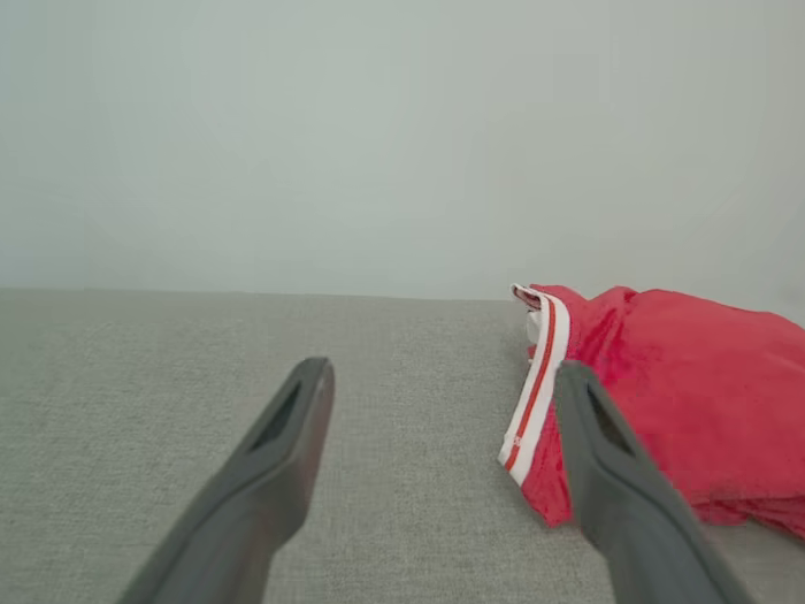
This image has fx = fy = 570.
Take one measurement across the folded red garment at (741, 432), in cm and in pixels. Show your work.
Real span ≈ 12.2 cm
Edge pixels: (725, 525), (764, 312)
Apparent span = √((764 - 725)² + (525 - 312)²) = 217 px
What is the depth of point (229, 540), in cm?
7.2
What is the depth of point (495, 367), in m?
0.383
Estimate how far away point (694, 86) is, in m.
0.640
